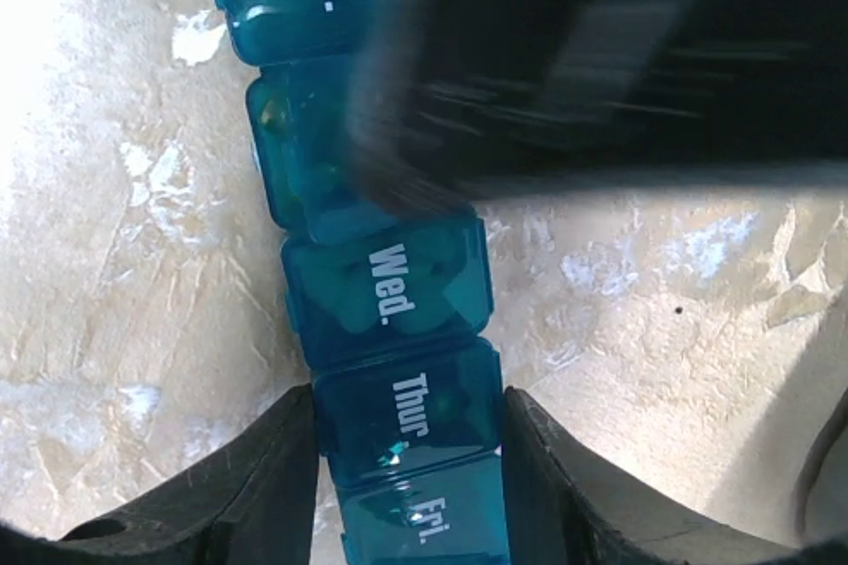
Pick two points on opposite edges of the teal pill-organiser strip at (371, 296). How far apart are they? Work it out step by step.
Real span ≈ 4.0 cm
Edges: (290, 315), (488, 269)
Span in pixels = √((488 - 290)² + (315 - 269)²) = 203 px
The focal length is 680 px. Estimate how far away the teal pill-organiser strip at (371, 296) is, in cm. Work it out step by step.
Depth = focal length × real span / span in pixels = 680 × 4.0 / 203 = 13.4 cm
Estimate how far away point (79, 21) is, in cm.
12.2
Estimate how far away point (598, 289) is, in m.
0.168
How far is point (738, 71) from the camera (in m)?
0.062
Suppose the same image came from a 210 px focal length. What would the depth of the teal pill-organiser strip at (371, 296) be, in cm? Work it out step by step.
Depth = focal length × real span / span in pixels = 210 × 4.0 / 203 = 4.1 cm
